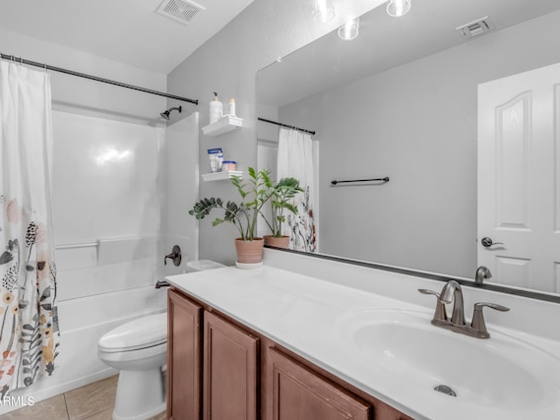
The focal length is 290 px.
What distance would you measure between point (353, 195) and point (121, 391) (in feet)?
5.64

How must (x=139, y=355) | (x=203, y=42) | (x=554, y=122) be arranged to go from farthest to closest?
(x=203, y=42)
(x=139, y=355)
(x=554, y=122)

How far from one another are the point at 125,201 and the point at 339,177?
199 cm

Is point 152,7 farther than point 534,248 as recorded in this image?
Yes

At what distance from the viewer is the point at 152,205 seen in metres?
2.67

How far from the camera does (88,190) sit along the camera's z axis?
7.63ft

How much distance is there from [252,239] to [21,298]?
1.45 metres

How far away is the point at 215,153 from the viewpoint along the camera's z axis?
6.29 ft

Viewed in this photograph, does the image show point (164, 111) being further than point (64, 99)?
Yes

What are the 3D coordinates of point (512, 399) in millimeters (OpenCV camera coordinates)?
(538, 440, 681)

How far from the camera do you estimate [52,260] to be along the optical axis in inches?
72.3

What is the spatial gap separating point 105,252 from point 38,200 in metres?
0.72

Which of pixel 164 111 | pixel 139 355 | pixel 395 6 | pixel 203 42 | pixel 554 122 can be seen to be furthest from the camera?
pixel 164 111

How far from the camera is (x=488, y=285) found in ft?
3.00

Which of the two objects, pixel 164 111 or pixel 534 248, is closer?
pixel 534 248

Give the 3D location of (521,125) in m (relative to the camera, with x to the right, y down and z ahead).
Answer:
(0.69, -0.24, 0.84)

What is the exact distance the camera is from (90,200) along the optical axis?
2.34 meters

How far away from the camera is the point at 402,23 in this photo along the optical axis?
1132 millimetres

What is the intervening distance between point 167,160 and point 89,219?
809 millimetres

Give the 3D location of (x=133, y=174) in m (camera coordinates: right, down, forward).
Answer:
(-1.29, -0.31, 2.56)

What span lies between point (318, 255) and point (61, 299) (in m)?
2.01

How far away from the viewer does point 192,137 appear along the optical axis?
2.30 metres

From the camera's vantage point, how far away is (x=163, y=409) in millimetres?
1786
